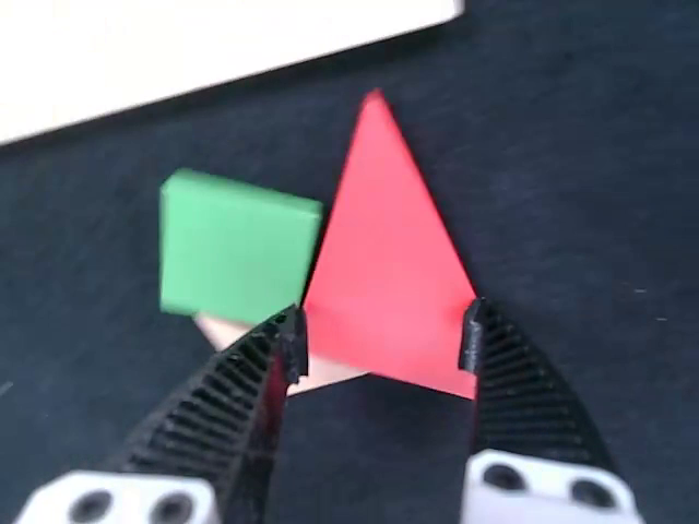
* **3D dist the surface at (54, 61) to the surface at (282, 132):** 50 mm
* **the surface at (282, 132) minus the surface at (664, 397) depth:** -31 mm
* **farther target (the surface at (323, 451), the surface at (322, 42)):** the surface at (323, 451)
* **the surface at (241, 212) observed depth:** 113 mm
